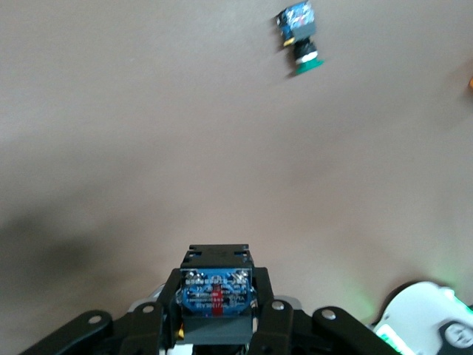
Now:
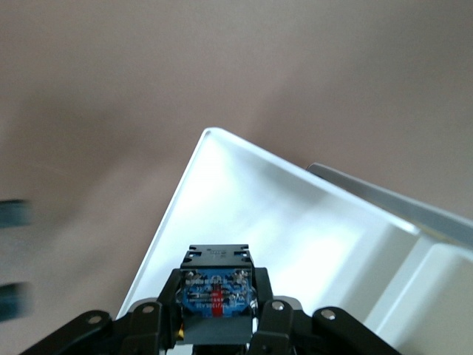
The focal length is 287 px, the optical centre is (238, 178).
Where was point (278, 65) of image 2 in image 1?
[160, 200]
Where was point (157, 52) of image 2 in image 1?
[45, 160]
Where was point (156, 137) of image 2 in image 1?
[22, 230]
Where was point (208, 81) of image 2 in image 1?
[90, 196]
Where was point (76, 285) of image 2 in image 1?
out of view
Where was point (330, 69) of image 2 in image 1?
[205, 214]
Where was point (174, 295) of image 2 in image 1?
on the gripper
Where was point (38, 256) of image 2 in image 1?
out of view
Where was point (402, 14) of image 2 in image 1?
[274, 189]
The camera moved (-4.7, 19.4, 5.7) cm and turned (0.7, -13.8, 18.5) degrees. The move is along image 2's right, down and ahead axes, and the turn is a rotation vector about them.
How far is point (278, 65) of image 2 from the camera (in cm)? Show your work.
In image 1: (160, 200)
Lens distortion: small
Corrected for the turn = (160, 200) rotated by (-0.7, 13.8, -18.5) degrees = (241, 215)
Disparity in y = 215 - 65 = 150 px
Pixels from centre = 215 - 178 = 37 px
Depth = (focal length * move down - pixels from centre * move ahead) / disparity = (287 * 19.4 - 37 * 5.7) / 150 = (5567.8 - 210.9) / 150 = 5356.9 / 150 = 35.7 cm
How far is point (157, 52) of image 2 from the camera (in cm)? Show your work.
In image 1: (45, 160)
Lens distortion: small
Corrected for the turn = (45, 160) rotated by (-0.7, 13.8, -18.5) degrees = (136, 210)
Disparity in y = 210 - 52 = 158 px
Pixels from centre = 210 - 178 = 32 px
Depth = (focal length * move down - pixels from centre * move ahead) / disparity = (287 * 19.4 - 32 * 5.7) / 158 = (5567.8 - 182.4) / 158 = 5385.4 / 158 = 34.1 cm
